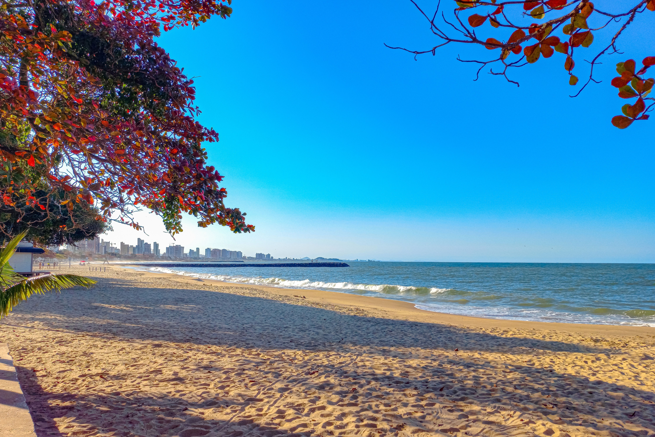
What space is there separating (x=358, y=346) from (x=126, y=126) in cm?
659

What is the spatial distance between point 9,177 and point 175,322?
8.13 m

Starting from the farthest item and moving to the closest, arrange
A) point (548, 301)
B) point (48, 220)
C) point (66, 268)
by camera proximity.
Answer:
point (66, 268)
point (548, 301)
point (48, 220)

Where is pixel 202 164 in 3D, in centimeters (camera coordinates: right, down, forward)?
(-131, -57, 367)

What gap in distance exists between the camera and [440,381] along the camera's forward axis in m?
5.73

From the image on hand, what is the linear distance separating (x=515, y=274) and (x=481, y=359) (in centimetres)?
5959

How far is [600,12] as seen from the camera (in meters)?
1.42

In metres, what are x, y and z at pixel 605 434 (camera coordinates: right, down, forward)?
(3.23, 2.51, 4.08)

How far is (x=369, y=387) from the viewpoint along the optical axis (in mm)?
5375

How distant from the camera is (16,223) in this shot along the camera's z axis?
11742 mm

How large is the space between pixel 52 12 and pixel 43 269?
149 ft

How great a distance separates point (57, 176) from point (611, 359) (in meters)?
10.6

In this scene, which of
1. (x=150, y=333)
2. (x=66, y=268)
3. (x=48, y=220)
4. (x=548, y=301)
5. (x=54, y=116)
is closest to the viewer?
(x=54, y=116)

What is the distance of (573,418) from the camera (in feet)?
14.7

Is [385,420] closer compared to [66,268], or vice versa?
[385,420]

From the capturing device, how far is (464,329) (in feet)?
37.2

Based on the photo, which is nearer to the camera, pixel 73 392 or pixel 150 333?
pixel 73 392

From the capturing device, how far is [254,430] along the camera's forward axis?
3.93m

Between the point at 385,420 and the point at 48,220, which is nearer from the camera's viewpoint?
the point at 385,420

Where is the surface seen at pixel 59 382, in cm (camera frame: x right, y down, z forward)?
(-394, 241, 516)

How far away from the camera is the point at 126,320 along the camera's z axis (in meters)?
10.4

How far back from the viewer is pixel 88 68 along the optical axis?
3.55 m

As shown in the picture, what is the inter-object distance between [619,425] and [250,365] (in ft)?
17.7
